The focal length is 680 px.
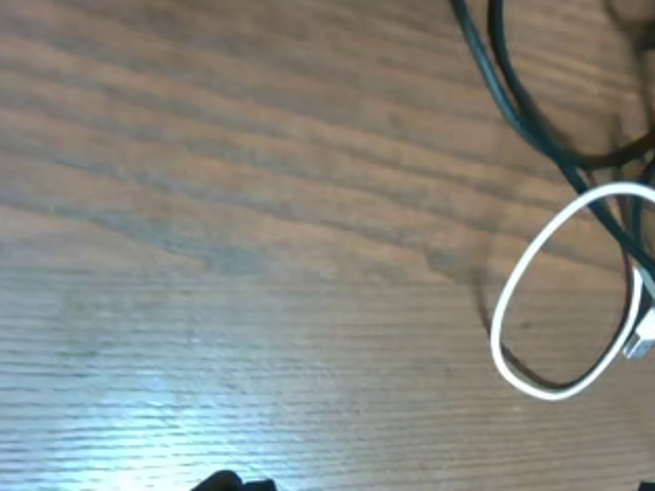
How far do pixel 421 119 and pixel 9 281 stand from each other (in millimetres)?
141

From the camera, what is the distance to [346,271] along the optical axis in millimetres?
246

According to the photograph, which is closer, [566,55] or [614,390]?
[566,55]

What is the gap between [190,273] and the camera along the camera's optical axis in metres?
0.233

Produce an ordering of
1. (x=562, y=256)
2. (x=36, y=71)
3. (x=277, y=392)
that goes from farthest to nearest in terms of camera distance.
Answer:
(x=562, y=256) > (x=277, y=392) > (x=36, y=71)

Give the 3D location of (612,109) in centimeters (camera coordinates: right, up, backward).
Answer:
(11.6, 5.6, -26.3)

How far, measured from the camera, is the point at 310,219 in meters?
0.240

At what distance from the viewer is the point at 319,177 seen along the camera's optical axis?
0.239 metres

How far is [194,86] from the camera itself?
0.225 meters

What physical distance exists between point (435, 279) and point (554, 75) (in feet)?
0.302

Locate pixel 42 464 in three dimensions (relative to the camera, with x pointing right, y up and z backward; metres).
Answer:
(-0.088, -0.070, -0.231)

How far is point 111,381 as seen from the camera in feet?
0.763

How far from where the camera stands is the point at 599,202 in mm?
266

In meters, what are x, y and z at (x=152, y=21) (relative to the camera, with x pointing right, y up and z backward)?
(-0.051, 0.067, -0.220)

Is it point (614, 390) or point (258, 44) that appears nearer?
point (258, 44)

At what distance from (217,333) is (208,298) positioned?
1.3 centimetres

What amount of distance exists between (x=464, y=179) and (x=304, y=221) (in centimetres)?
6.2

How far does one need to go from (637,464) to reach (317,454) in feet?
0.516

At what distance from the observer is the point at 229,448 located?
0.245 m

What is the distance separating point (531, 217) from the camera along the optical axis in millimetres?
262

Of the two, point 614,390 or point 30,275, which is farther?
point 614,390

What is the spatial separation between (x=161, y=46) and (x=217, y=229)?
0.058 m

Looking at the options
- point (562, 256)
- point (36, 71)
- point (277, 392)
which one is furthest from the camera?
point (562, 256)
